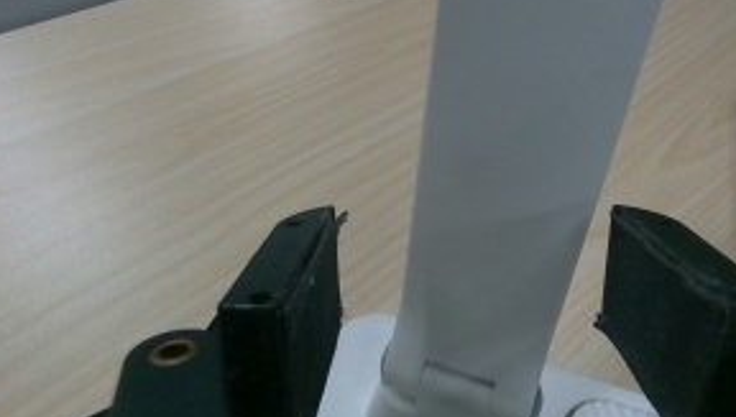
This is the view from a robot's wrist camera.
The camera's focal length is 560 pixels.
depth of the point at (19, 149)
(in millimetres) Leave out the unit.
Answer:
282
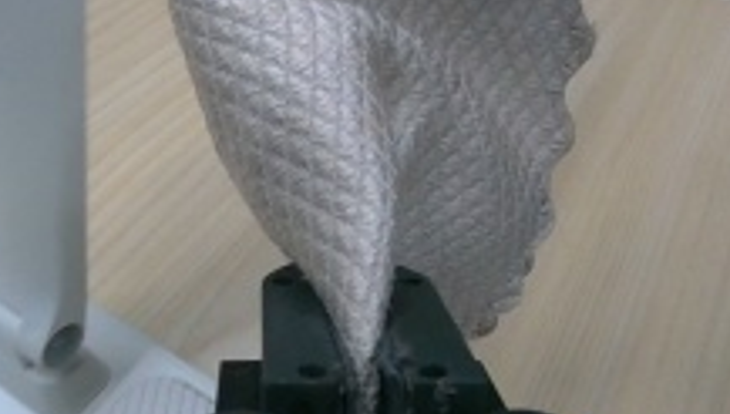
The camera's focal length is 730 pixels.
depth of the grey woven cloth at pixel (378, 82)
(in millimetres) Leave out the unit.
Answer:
103
